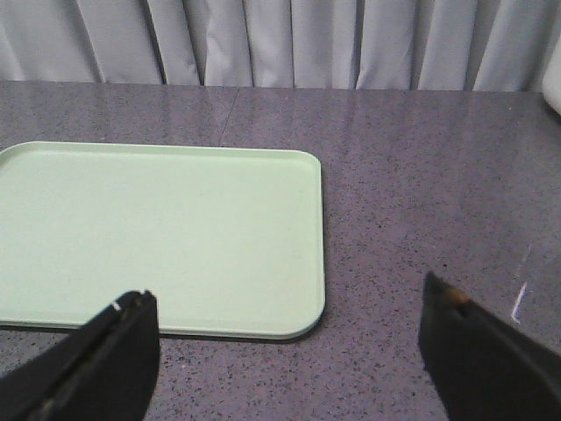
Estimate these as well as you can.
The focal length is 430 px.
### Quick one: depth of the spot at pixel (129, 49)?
70.1 centimetres

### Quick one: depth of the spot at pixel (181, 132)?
59.2 centimetres

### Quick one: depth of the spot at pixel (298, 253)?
38.9 centimetres

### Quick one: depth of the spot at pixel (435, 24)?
65.1 centimetres

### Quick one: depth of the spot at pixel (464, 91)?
70.8 centimetres

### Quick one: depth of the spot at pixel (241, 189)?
47.0 centimetres

